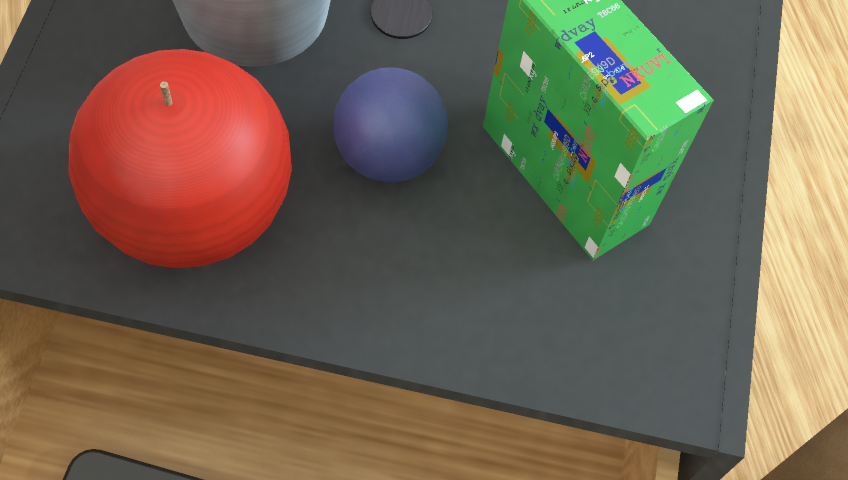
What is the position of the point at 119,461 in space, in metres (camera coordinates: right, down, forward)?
(-0.126, 0.092, 0.474)

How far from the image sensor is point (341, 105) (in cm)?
41.4

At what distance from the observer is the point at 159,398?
49.5 centimetres

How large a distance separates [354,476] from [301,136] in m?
0.15

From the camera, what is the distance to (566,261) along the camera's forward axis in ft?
1.40

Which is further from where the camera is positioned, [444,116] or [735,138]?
[735,138]

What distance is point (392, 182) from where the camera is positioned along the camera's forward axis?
426mm

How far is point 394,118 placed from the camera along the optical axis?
1.323 ft

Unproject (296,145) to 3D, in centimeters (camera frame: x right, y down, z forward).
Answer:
(-4.9, -3.7, 44.3)

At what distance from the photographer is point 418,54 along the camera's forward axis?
466 mm

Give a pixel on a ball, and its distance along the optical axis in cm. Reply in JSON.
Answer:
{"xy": [390, 125], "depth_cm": 40.3}

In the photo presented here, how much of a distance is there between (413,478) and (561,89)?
191mm

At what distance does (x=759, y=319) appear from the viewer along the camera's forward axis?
65.8 centimetres

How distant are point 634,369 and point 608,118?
0.320ft

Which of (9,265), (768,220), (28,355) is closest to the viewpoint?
(9,265)

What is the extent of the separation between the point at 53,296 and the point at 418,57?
0.17m

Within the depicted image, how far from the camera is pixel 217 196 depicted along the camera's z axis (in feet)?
1.20
